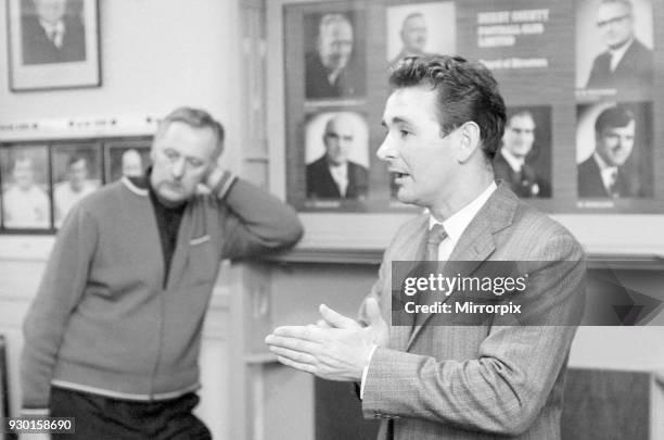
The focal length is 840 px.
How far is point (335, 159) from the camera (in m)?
2.453
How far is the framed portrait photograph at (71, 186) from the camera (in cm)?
292.6
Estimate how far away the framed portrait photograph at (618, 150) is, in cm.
209.0
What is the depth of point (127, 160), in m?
2.820
